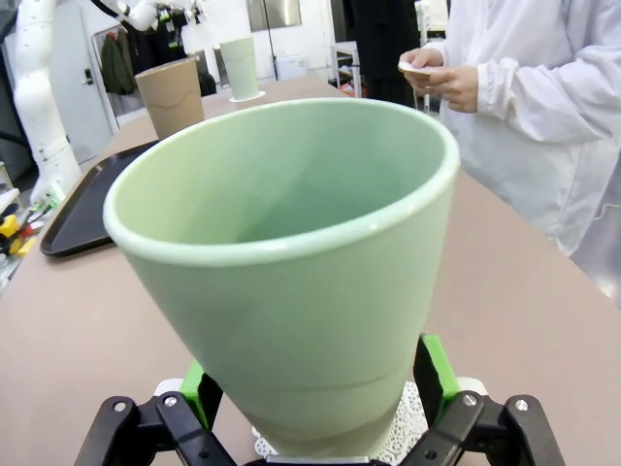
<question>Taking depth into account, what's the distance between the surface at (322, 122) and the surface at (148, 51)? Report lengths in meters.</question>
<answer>roughly 3.877 meters</answer>
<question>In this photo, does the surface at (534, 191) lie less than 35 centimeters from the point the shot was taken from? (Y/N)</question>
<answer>N</answer>
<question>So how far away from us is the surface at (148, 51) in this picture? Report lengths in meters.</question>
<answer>It's about 2.997 meters away.</answer>
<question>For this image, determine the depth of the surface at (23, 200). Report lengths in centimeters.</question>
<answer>Looks like 289.1 centimeters.</answer>
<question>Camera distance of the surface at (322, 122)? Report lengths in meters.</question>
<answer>About 0.106 meters.</answer>
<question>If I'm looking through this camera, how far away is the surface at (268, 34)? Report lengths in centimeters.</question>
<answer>That's 354.0 centimeters.</answer>
